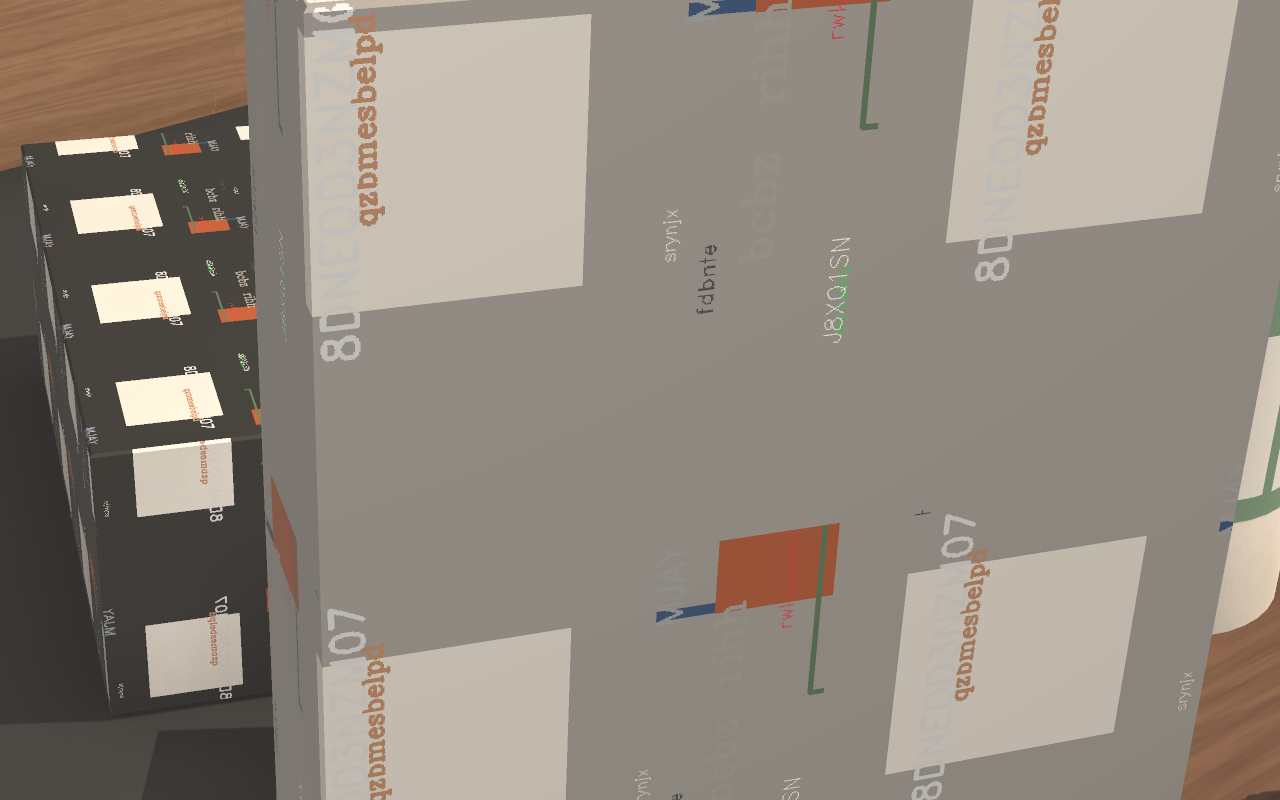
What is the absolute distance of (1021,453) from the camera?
48.3cm

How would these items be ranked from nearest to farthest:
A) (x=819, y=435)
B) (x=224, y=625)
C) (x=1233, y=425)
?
1. (x=819, y=435)
2. (x=1233, y=425)
3. (x=224, y=625)

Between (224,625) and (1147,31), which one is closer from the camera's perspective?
(1147,31)

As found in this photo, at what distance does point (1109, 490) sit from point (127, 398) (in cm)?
29.1

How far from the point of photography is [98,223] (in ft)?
2.492

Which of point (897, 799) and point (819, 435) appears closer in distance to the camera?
point (819, 435)

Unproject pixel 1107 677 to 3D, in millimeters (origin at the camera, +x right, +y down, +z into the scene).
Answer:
(99, 59, 521)

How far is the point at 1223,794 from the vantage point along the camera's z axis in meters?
0.674

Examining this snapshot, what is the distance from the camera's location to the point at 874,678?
19.69 inches

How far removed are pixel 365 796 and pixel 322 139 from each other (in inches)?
5.43

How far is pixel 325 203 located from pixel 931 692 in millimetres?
176

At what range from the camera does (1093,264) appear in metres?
0.466

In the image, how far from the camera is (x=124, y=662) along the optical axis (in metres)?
0.676

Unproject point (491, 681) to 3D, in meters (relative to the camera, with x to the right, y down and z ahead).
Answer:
(-0.028, 0.054, 0.469)

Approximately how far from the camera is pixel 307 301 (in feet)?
1.379

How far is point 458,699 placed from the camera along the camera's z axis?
0.468 metres

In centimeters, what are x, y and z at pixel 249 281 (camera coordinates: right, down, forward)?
(-11.6, -3.5, 73.0)

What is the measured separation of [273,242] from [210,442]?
213 mm

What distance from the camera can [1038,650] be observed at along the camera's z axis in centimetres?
51.1

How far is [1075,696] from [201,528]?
0.836 feet

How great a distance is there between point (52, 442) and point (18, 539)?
0.058 metres

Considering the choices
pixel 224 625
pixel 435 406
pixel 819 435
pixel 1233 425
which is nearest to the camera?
pixel 435 406
